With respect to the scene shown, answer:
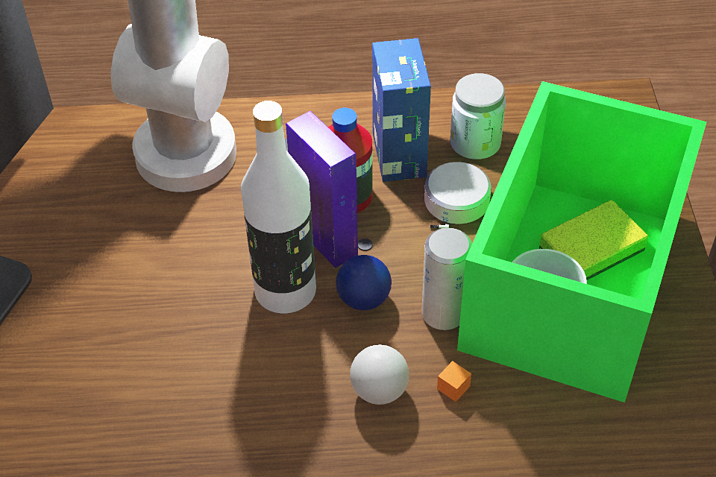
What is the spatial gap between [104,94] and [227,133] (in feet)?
3.846

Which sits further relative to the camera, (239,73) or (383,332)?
(239,73)

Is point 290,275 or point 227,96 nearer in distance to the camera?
point 290,275

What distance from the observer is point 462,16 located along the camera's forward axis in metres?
2.797

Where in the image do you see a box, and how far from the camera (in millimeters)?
(327, 185), 1337 millimeters

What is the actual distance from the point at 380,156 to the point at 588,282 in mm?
321

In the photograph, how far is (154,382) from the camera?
133.9 cm

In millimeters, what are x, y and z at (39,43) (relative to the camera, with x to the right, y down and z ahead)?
(-759, -464, 2752)

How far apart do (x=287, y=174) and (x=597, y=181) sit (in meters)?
0.449

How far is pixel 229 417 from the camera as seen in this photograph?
1.308 m

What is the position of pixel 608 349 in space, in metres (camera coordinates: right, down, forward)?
(0.272, 0.121, 1.254)

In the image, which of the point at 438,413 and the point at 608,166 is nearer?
the point at 438,413

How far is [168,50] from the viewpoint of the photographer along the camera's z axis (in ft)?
4.541

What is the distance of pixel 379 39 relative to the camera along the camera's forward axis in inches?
108.12

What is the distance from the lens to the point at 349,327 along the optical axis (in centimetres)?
138.6

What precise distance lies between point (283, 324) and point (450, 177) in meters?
0.296

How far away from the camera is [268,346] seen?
1.369 metres

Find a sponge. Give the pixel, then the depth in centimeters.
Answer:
(597, 238), 142.9 centimeters

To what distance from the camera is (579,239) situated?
142.9 cm
